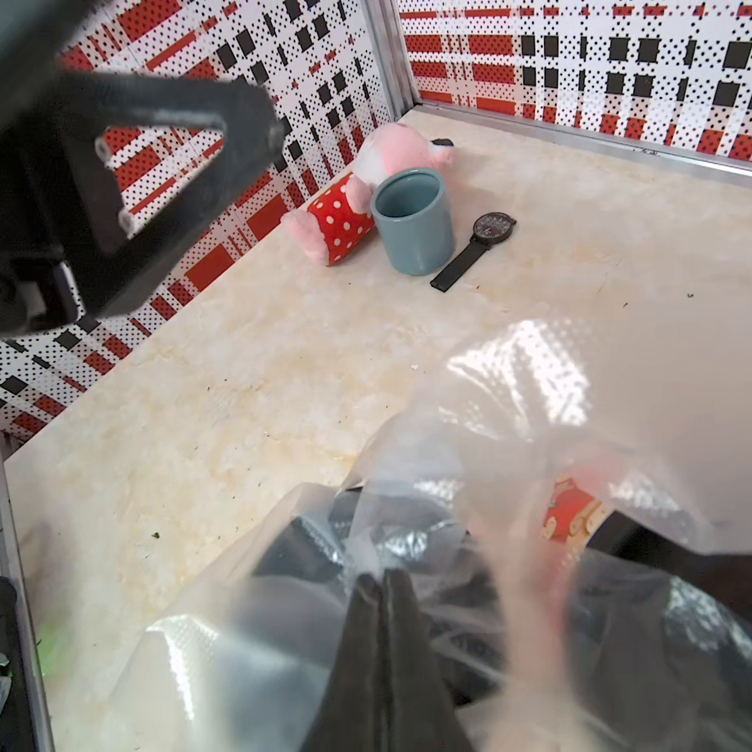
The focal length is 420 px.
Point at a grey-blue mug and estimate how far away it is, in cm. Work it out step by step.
Position in the image: (413, 221)
Opposite edges: (379, 232), (450, 213)
Size in the image = √((450 − 379)² + (232 − 213)²) = 73 px
Real size ≈ 7.1 cm
Distance = focal length × real size / size in the image = 420 × 7.1 / 73 = 40.8 cm
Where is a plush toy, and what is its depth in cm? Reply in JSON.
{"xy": [360, 190], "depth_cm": 44.0}
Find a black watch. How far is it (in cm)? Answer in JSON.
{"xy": [474, 250], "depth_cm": 44.8}
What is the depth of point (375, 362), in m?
0.411
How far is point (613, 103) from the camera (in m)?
0.495
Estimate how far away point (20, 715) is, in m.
0.321
